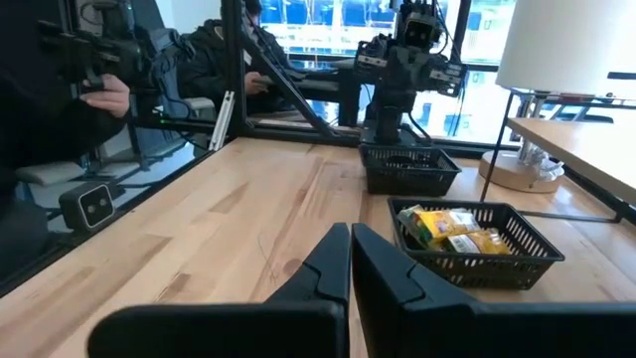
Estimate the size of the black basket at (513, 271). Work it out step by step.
True span ~ 15.8 cm
Edges: (395, 240), (555, 249)
Apparent span = sqrt((555 - 395)**2 + (249 - 240)**2) = 160 px
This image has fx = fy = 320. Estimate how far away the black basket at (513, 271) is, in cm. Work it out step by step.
Depth = focal length * true span / apparent span = 320 * 15.8 / 160 = 31.6 cm
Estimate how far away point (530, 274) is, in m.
0.322
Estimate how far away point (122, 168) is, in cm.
264.3
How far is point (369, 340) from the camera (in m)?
0.082
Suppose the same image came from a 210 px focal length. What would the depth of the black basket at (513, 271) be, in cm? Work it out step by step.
Depth = focal length * true span / apparent span = 210 * 15.8 / 160 = 20.7 cm
